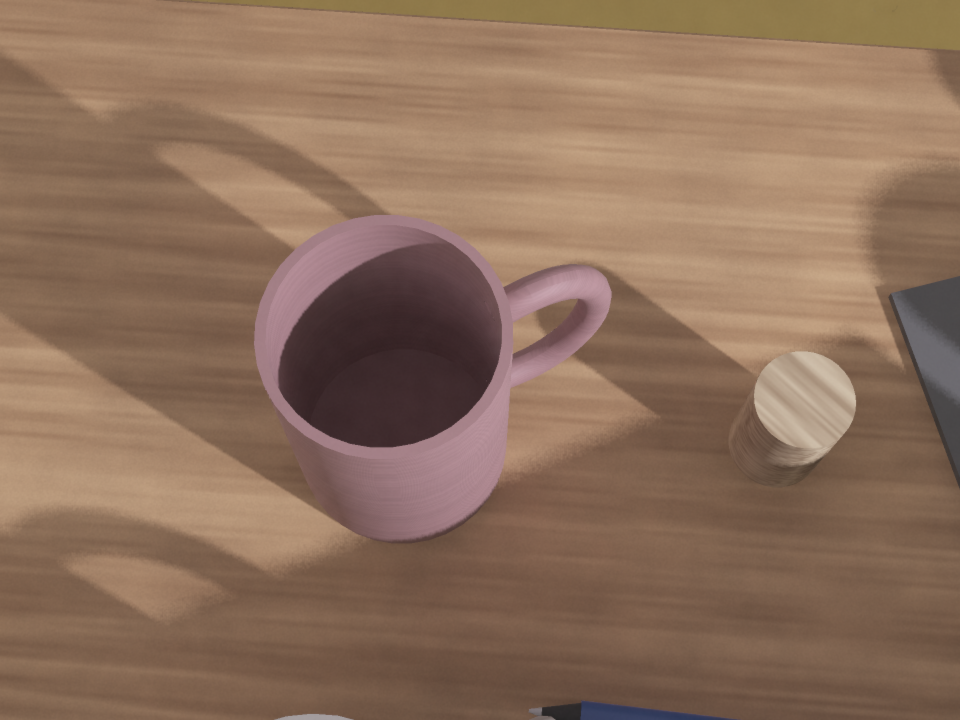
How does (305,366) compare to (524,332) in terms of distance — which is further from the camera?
(524,332)

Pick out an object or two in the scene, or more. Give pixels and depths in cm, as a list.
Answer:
- cylinder (791, 418): 44.8 cm

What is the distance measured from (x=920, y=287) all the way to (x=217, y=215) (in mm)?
243

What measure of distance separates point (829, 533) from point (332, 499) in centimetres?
16.3

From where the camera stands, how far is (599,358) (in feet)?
1.66

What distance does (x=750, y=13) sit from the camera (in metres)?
1.40

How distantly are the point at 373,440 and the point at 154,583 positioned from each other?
84 millimetres

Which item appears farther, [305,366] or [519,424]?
[519,424]

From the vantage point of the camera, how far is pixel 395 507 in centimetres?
43.6

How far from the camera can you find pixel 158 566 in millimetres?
483

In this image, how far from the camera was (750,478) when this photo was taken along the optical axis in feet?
1.61

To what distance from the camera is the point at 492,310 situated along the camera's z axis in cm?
41.2

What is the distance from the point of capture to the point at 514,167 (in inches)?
20.79

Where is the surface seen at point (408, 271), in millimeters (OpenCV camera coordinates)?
(-21, -26, 435)

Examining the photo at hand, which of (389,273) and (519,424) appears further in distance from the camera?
(519,424)

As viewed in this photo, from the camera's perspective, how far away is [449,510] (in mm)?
458

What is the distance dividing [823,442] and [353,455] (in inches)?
5.84

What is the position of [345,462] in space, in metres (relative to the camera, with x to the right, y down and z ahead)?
(-0.035, 0.027, 0.393)
